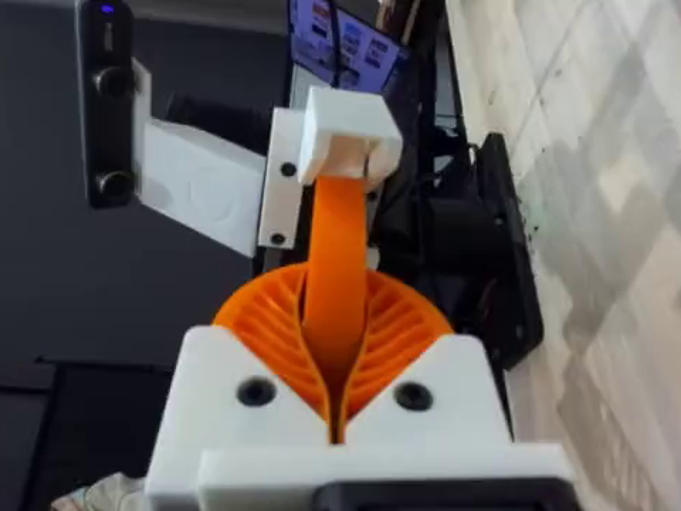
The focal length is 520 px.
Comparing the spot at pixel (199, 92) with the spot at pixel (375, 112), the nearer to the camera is the spot at pixel (375, 112).
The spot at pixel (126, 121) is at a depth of 12 inches.
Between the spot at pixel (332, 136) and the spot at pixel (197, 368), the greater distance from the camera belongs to the spot at pixel (332, 136).
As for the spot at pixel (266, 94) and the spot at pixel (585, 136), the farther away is the spot at pixel (266, 94).
